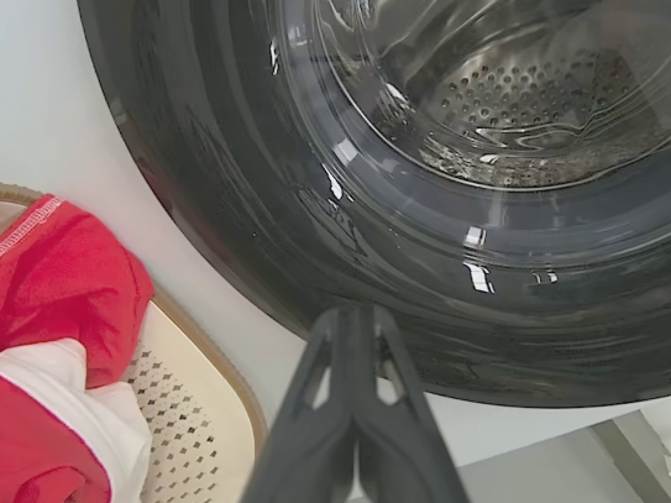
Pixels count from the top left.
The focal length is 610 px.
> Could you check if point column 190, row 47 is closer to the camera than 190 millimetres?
No
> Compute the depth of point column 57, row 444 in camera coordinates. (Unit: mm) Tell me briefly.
The camera is 324 millimetres from point column 57, row 444.
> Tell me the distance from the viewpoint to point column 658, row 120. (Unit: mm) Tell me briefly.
318 millimetres or so.
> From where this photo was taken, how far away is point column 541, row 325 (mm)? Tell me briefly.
About 363 millimetres.
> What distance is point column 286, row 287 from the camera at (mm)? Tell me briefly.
Close to 370 millimetres.
